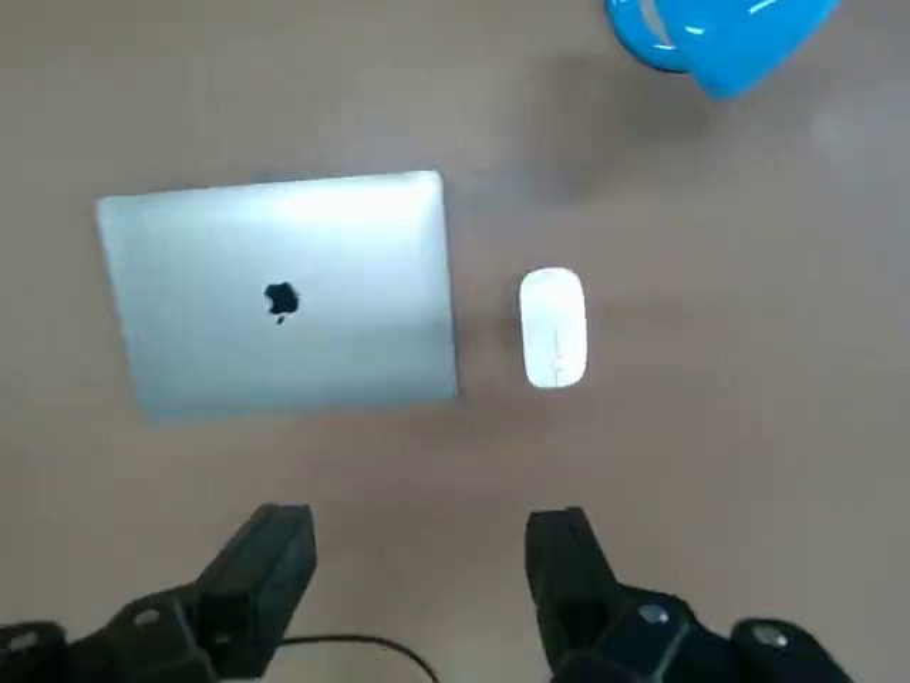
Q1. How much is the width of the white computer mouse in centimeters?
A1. I'd estimate 5.8 centimeters.

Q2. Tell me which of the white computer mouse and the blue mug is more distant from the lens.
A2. The white computer mouse, I'd say.

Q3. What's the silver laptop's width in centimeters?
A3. Best guess: 21.0 centimeters.

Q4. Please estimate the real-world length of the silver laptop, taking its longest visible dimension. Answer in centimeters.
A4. It comes to about 30.4 centimeters.

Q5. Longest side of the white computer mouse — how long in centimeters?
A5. 11.3 centimeters or so.

